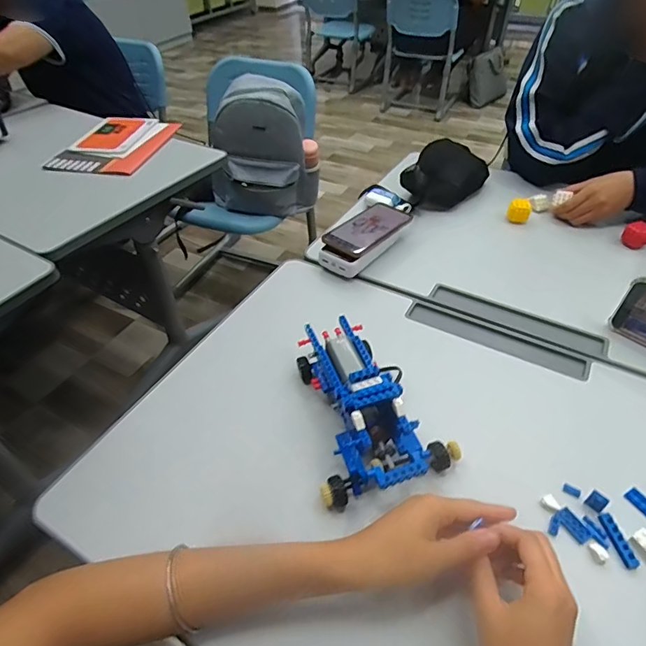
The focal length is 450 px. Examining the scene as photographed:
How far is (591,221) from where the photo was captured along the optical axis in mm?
773

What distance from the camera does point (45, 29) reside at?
1.051m

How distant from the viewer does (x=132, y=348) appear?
4.846 ft

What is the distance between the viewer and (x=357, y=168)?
2.349m

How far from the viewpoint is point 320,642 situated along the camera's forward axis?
1.217ft

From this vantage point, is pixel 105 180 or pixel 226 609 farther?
pixel 105 180

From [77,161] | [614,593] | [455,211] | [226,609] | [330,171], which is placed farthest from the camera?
[330,171]

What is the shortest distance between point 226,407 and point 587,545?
446 millimetres

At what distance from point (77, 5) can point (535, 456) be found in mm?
1434

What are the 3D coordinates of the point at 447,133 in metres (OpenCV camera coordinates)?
(0.696, -1.060, 2.508)

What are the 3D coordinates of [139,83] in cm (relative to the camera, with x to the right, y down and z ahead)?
(-63.5, -82.8, 154.7)

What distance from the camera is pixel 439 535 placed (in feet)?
1.185

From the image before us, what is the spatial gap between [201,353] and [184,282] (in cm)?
108.8

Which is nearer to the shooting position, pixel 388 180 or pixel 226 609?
pixel 226 609

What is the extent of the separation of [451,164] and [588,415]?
50.9 cm

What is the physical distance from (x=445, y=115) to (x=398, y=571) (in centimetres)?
265.1

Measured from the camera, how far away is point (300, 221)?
1.948 meters

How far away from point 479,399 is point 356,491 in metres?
0.213

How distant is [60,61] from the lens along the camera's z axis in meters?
1.249

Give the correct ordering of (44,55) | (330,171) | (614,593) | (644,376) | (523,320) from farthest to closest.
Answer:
1. (330,171)
2. (44,55)
3. (523,320)
4. (644,376)
5. (614,593)

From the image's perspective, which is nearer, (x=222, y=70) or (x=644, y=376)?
(x=644, y=376)

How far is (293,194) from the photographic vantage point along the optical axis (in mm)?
1296

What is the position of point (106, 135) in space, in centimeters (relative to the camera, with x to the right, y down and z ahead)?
(-55.3, -47.8, 114.3)
